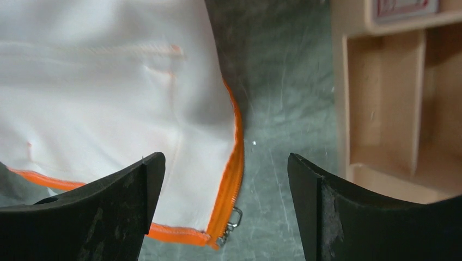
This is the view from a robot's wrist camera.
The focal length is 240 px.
Question: Figure out the distance from the fingertips to the orange fabric near 162,233.
a. 6.9 centimeters b. 14.2 centimeters
Answer: b

